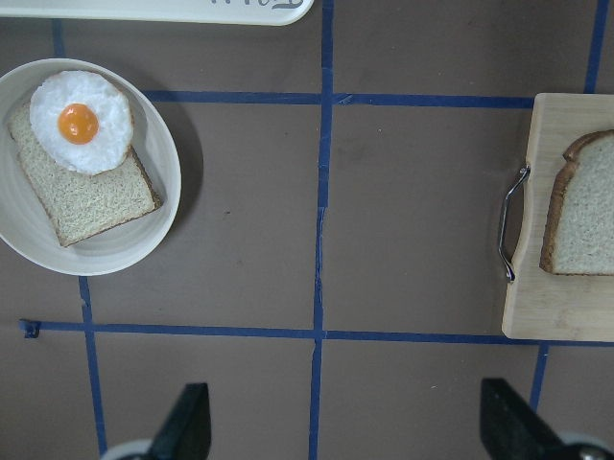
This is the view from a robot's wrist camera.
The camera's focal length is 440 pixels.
the plate at column 26, row 230 forward offset from the gripper tips along the gripper's pointing direction:
0.280 meters
L/R of the bread at column 578, row 235 w.r.t. gripper:
right
tool tip to the egg:
0.350 meters
